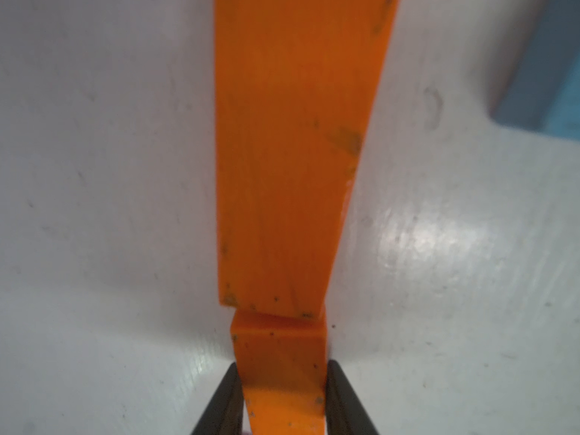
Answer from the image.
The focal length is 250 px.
how far sideways is the short orange wooden block seen at 278,377 from the tool tip
Report lengths in millimeters. Roughly is fine. Say it as you would aloud.
two millimetres to the right
How far is the fingertip position from the light blue wooden block seen at 570,63? Report lengths in millimeters. Roughly is fine. Say it as you would aloud.
one hundred five millimetres
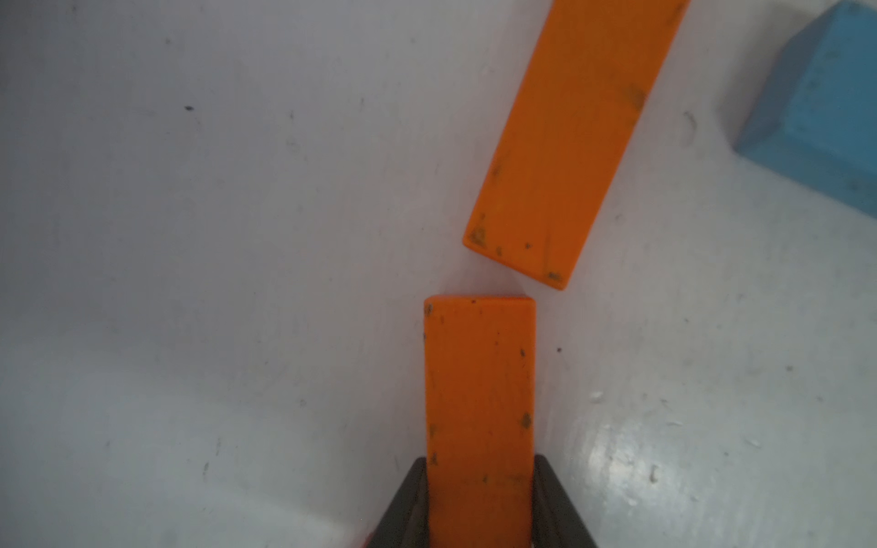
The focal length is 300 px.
how far sideways is the blue block seen at 816,108 from the tool tip
Report lengths in millimeters. Roughly is fine. Say it as you would aloud.
seventy-seven millimetres to the right
How far is the fingertip position from the orange block seen at 478,379? Report lengths in millimeters. Roughly is fine. Say it as you would aloud.
thirty-five millimetres
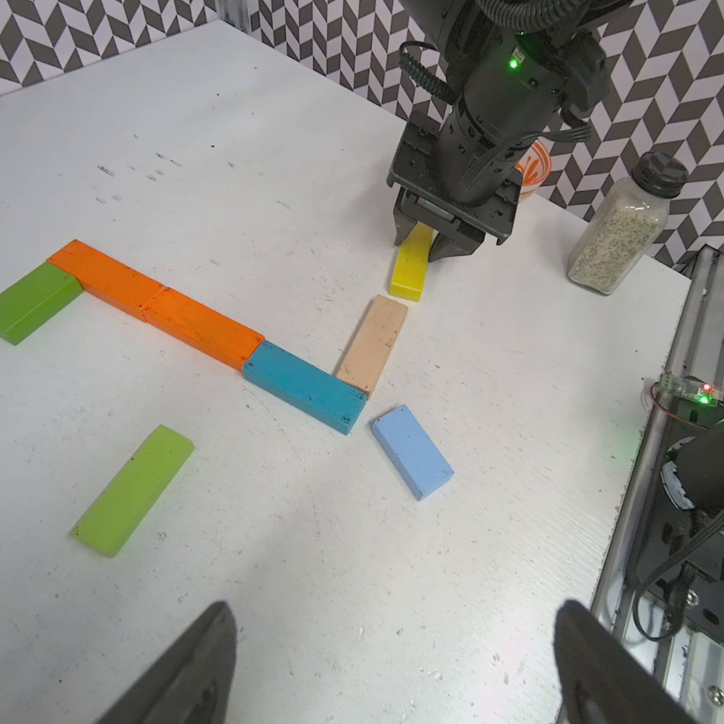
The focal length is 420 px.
how far sideways is the beige wooden block seen at 371,345 from the tool tip
Report lengths in millimeters. Roughly is fine. Say it as you would aloud.
four millimetres to the left
How far is the fingertip position from the lemon-yellow wooden block seen at 410,274? Report lengths in millimeters. Roughly is fine. Say it as you would aloud.
three hundred eighteen millimetres
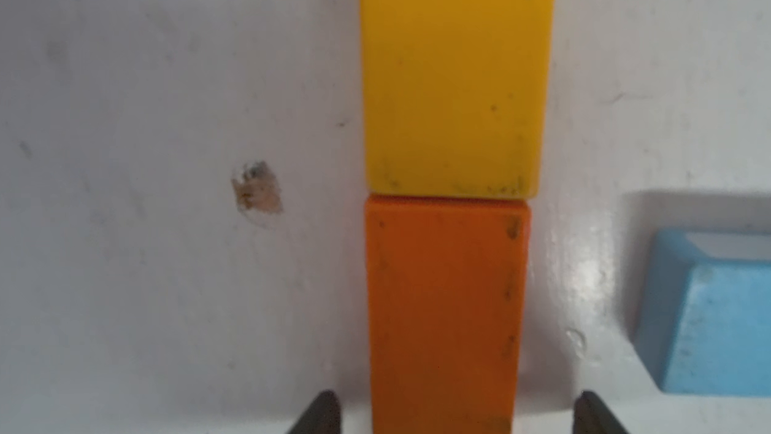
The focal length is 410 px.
how far sideways is the orange block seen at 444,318 from the tool tip
Report lengths in millimeters. Roughly is fine. Say it as you would aloud.
one millimetre to the right
